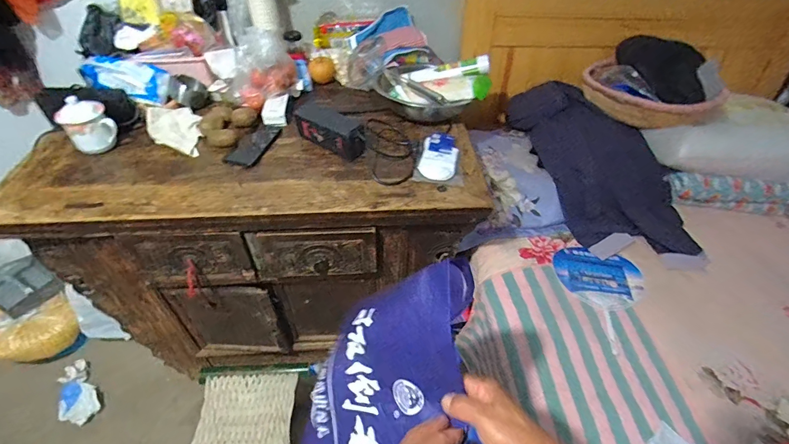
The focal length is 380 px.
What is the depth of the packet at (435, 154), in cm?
88.8
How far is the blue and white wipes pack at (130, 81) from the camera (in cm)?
95.3
